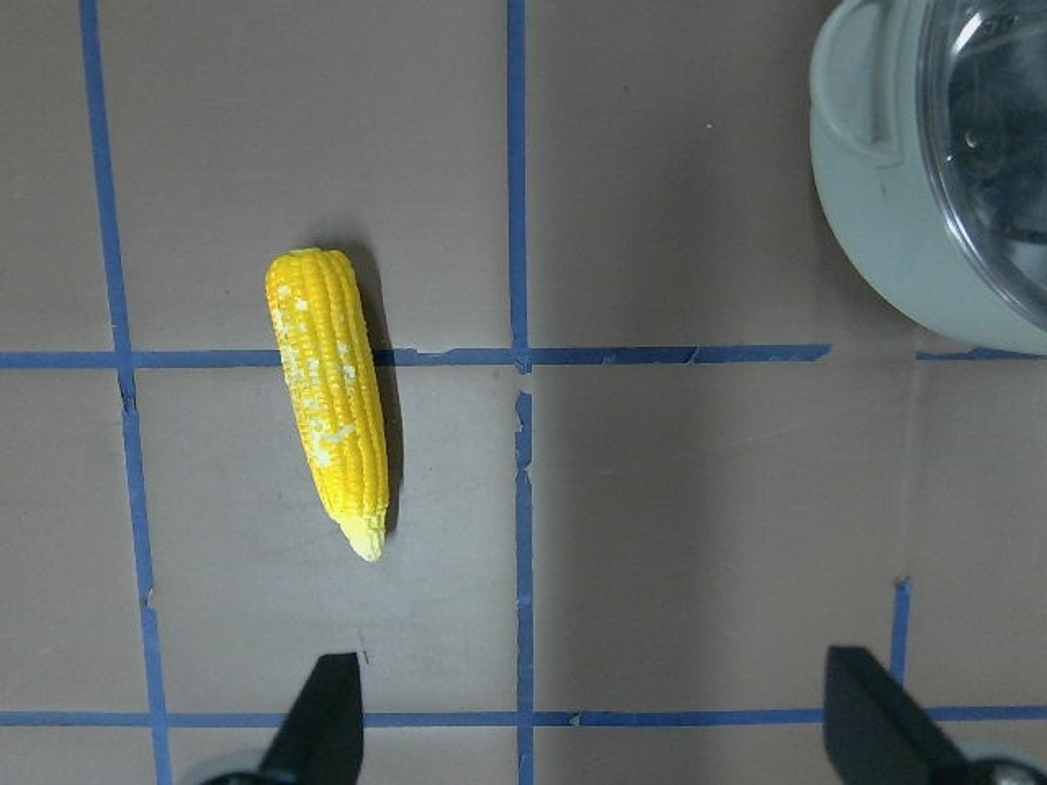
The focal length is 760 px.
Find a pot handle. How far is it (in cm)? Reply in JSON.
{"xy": [877, 28], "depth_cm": 33.8}
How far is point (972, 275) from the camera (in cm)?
32.3
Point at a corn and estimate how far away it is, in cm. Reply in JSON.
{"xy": [311, 285], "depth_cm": 40.2}
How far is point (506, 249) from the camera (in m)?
0.441
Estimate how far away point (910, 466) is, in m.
0.463
